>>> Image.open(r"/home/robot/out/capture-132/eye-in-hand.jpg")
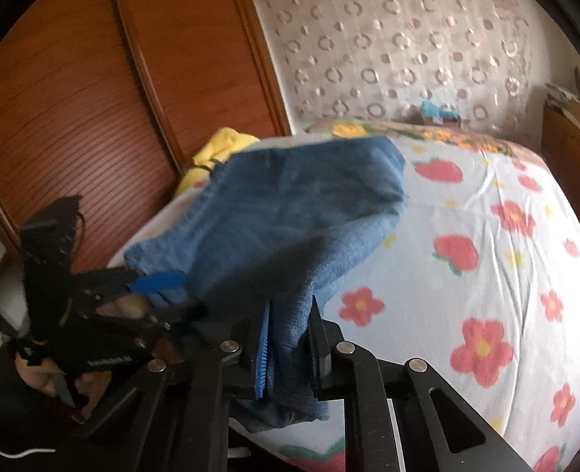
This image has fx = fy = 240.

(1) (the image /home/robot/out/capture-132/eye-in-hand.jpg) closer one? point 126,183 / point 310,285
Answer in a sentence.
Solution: Between point 126,183 and point 310,285, the one that comes first in depth is point 310,285.
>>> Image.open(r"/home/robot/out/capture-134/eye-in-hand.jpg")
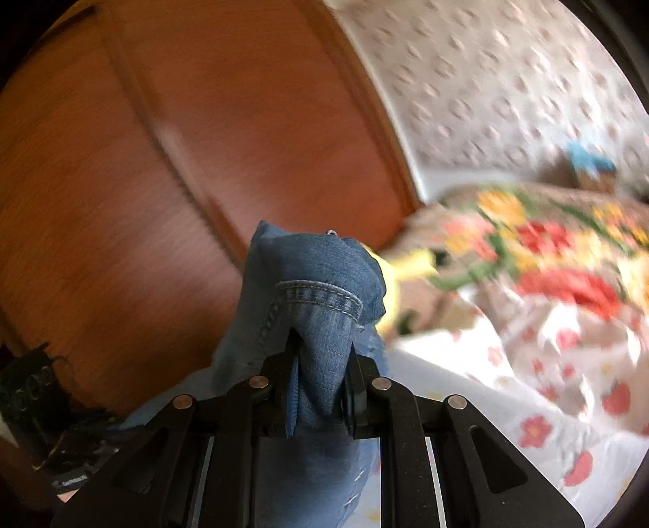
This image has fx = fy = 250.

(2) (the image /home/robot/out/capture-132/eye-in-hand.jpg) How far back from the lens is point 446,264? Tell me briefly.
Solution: From the lens, point 446,264 is about 178 mm away.
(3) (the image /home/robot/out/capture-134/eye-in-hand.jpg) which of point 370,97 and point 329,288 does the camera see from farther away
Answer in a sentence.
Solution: Between point 370,97 and point 329,288, the one lying at greater depth is point 370,97.
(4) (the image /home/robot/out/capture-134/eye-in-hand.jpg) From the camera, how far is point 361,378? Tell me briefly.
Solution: The depth of point 361,378 is 84 mm.
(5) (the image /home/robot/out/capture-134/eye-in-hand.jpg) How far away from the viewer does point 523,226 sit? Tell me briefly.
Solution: The z-distance from the camera to point 523,226 is 641 mm.
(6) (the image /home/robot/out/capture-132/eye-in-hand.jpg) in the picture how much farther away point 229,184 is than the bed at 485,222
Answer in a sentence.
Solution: The depth of point 229,184 minus the depth of the bed at 485,222 comes out to 90 mm.
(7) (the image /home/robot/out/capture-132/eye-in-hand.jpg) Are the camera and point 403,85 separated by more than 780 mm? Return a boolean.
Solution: True
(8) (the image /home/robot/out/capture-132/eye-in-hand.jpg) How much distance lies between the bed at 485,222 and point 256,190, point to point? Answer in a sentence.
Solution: The direct distance between the bed at 485,222 and point 256,190 works out to 265 mm.
